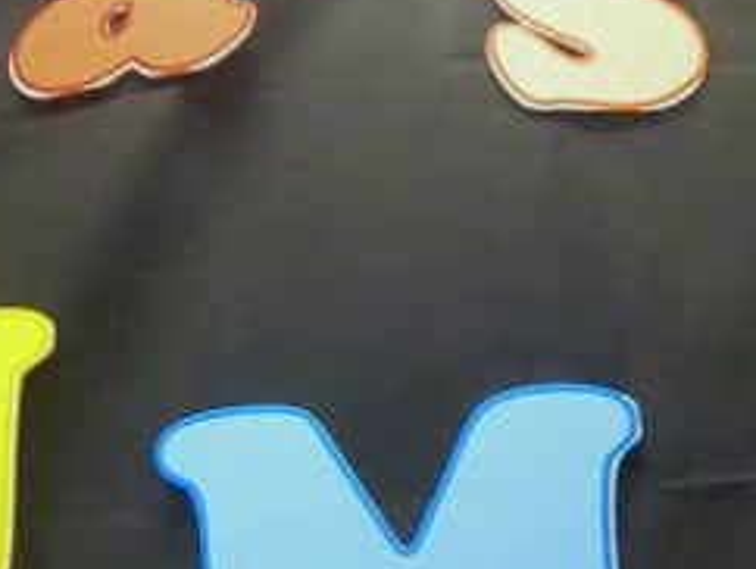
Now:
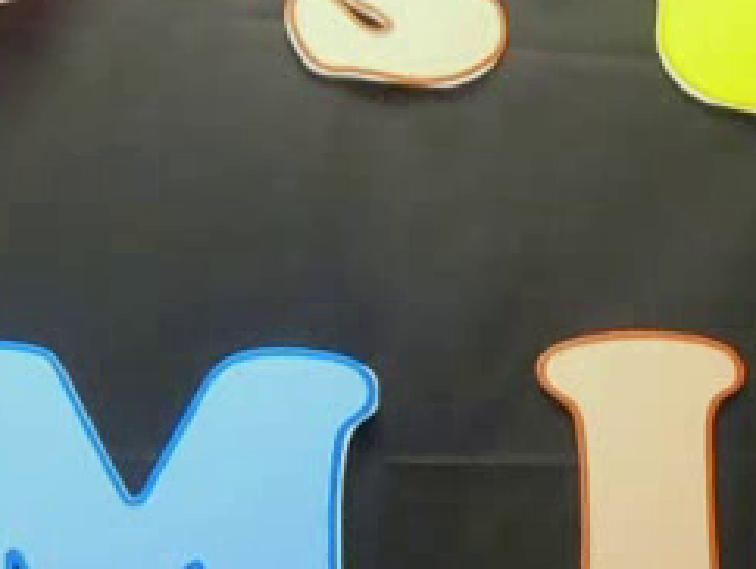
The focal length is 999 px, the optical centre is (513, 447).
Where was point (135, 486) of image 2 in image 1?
[407, 535]
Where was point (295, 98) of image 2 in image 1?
[512, 135]
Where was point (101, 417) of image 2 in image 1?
[365, 469]
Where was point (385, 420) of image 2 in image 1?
[651, 446]
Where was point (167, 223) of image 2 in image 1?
[407, 270]
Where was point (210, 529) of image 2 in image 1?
out of view
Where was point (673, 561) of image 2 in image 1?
out of view
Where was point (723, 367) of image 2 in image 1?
out of view
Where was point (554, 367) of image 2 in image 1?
out of view
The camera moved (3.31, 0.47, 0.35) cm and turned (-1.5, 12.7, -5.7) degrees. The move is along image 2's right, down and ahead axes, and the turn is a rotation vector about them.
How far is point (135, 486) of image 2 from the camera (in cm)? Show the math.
Same point in image 1: (407, 535)
Lens distortion: too large to triangulate
Depth by eye ~ 62.5 cm
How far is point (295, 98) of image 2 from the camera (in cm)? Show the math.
Same point in image 1: (512, 135)
Lens distortion: too large to triangulate
Depth by eye ~ 69.1 cm
